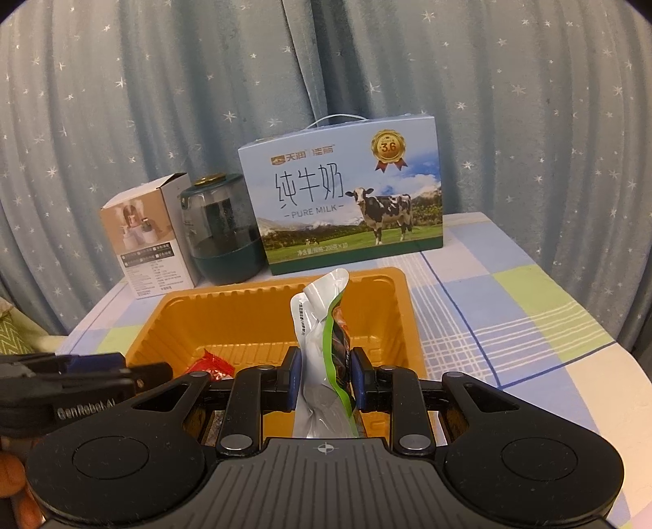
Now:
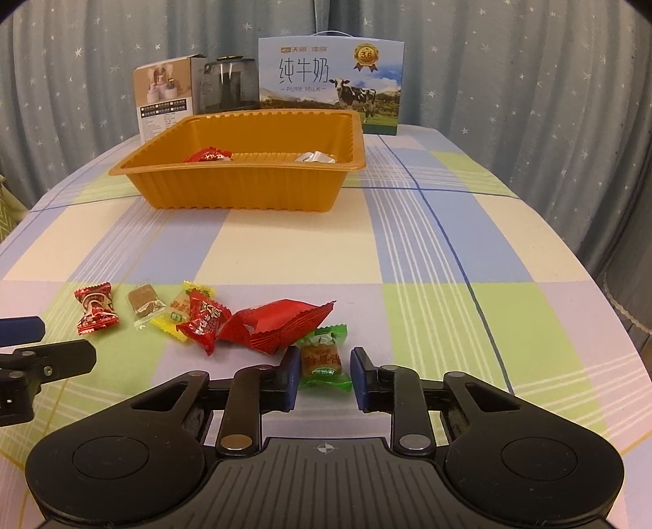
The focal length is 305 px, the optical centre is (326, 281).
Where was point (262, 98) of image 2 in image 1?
[262, 231]
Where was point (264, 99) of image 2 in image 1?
[265, 233]
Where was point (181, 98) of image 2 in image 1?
[163, 242]
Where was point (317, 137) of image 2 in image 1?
[348, 316]
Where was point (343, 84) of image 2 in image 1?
[366, 194]
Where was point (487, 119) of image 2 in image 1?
[533, 179]
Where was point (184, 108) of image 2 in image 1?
[171, 253]
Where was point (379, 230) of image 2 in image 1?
hidden
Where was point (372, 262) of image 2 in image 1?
out of view
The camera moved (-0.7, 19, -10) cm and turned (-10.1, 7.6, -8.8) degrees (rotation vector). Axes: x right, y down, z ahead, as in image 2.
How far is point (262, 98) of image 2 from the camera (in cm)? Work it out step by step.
In image 1: (262, 231)
Lens distortion: too large to triangulate
Depth ≈ 50.3 cm
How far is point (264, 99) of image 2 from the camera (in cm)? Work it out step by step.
In image 1: (265, 233)
Lens distortion: too large to triangulate
Depth ≈ 50.4 cm
